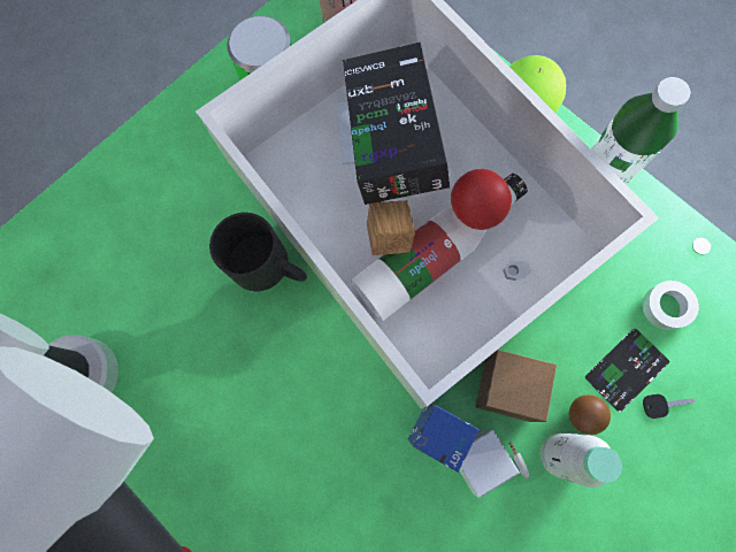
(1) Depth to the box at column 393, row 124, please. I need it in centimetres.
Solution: 59.2 cm.
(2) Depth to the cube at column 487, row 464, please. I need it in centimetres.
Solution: 57.7 cm.
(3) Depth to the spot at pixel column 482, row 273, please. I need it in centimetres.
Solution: 67.5 cm.
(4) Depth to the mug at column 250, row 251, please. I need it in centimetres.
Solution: 69.3 cm.
